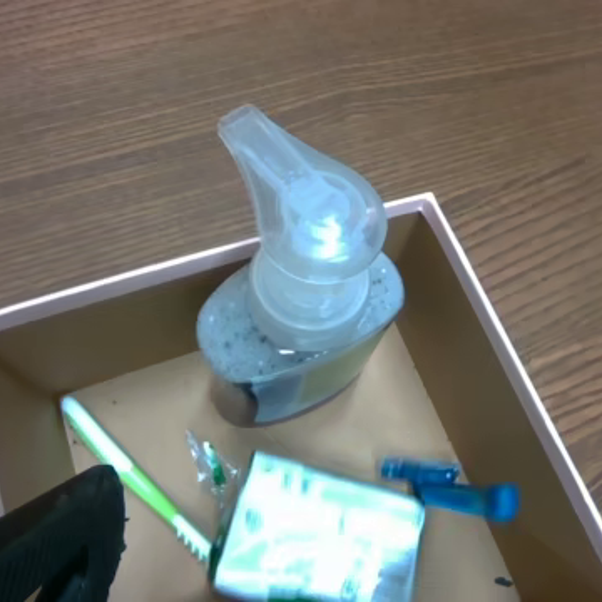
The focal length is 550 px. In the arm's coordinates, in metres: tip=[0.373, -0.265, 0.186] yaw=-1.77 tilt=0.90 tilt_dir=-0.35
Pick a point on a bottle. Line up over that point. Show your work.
Bottle: pixel (295, 318)
Spot straight below the gripper: (298, 526)
Offset right in the picture ≈ -0.012 m
Offset up in the picture ≈ 0.059 m
Picture right, in the arm's axes = (cos(yaw), sin(yaw)) = (cos(-1.77), sin(-1.77)) = (-0.198, -0.980)
Picture up, in the arm's axes = (-sin(yaw), cos(yaw)) = (0.980, -0.198)
Move = offset right * picture right + offset up * picture up = -0.012 * (-0.198, -0.980) + 0.059 * (0.980, -0.198) = (0.060, 0.000) m
New position = tip + move = (0.373, -0.265) + (0.060, 0.000) = (0.433, -0.265) m
Length of the move = sqrt(0.060^2 + 0.000^2) = 0.060 m
Lined up to begin with (within 0.02 m)? 0.060 >= 0.02, so no
